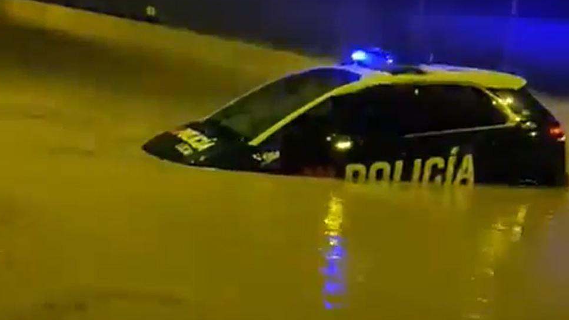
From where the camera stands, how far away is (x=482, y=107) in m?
9.98

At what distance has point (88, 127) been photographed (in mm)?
12896

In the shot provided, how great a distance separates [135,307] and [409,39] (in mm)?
13949

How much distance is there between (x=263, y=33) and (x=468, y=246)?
14.8 metres

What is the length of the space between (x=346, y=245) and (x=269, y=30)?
14.9 metres

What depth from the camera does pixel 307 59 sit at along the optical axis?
69.7ft

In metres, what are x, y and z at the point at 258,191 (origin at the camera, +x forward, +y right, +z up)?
(9.44, -0.20, -0.24)

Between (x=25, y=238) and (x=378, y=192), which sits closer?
(x=25, y=238)

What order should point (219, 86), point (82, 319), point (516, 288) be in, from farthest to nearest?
point (219, 86) > point (516, 288) > point (82, 319)

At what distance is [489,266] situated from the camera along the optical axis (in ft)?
27.4

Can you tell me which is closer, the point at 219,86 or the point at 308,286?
the point at 308,286

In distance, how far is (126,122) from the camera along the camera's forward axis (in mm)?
13459

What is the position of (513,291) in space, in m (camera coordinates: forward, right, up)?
(7.82, 1.44, -0.83)

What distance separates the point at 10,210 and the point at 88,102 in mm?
6619

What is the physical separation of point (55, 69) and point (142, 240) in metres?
11.8

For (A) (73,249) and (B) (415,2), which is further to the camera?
(B) (415,2)

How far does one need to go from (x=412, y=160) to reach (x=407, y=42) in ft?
35.6

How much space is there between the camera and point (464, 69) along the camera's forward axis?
1048cm

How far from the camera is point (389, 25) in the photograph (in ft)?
68.2

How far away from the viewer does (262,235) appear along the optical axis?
8.64 meters

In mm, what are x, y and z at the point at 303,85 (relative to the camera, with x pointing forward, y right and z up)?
(9958, 150, 599)

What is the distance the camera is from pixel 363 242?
28.6 feet

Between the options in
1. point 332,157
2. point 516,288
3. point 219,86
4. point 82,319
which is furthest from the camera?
point 219,86
